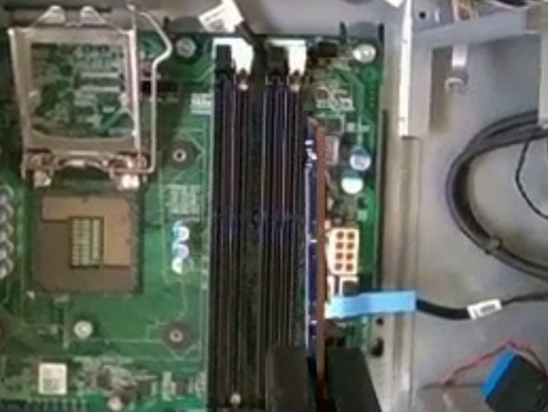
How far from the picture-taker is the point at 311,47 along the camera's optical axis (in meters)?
0.33

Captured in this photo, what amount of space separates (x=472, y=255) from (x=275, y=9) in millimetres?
135

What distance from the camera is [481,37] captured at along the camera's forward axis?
0.795 ft

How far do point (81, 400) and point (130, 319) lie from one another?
0.04 metres

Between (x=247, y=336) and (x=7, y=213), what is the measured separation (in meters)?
0.11

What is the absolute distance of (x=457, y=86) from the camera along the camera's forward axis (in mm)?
317

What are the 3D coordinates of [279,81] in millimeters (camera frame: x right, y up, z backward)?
(2, 49, -326)

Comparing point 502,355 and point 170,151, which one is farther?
point 502,355

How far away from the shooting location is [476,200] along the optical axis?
14.33 inches

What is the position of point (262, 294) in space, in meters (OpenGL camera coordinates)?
(-0.005, -0.035, -0.344)

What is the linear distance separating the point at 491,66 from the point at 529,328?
0.371 ft

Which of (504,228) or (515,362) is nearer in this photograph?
(515,362)

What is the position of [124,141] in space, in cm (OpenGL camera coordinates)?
(-5.9, 2.6, -32.9)

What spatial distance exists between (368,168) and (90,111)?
4.52 inches

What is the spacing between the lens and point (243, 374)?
1.146 feet

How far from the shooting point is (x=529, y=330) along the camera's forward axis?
1.201 ft

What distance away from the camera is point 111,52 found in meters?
0.33

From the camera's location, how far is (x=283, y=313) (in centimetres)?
34.6

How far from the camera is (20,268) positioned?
0.34 m

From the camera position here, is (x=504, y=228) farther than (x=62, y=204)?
Yes

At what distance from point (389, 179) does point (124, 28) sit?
4.99 inches
